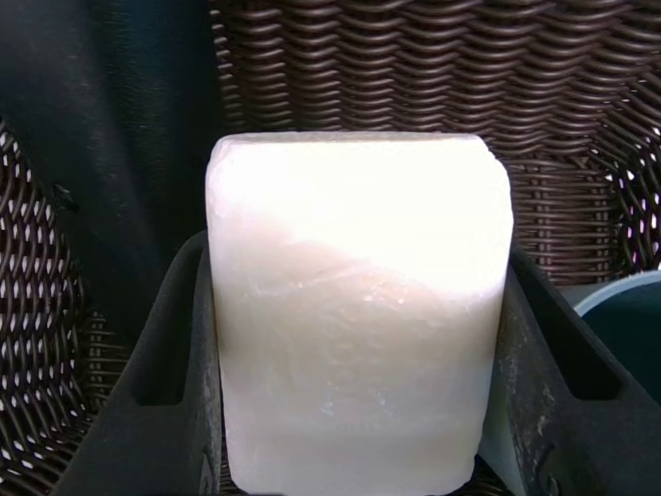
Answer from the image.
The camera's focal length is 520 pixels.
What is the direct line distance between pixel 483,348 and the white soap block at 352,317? approximately 1.2 inches
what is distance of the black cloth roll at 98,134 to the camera approximately 4.9 inches
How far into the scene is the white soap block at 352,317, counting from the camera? approximately 4.2 inches
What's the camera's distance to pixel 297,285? approximately 4.2 inches
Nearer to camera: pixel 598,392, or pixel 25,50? pixel 598,392
